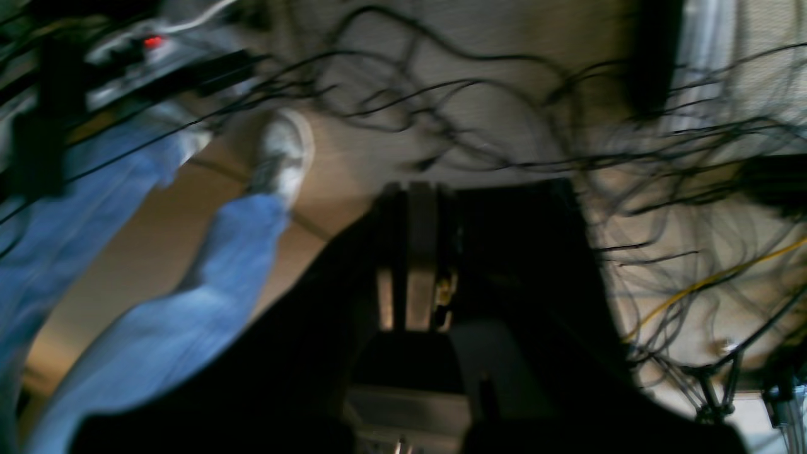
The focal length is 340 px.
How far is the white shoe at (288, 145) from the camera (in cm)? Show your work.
Physical span ≈ 18.8 cm
Opposite edges: (269, 193), (301, 114)
Span in the image = √((301 − 269)² + (193 − 114)²) = 85 px
Distance = focal length × physical span / span in the image = 340 × 18.8 / 85 = 75.2 cm
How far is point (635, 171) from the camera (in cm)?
66.4
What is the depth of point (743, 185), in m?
0.628
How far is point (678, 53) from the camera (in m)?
0.526
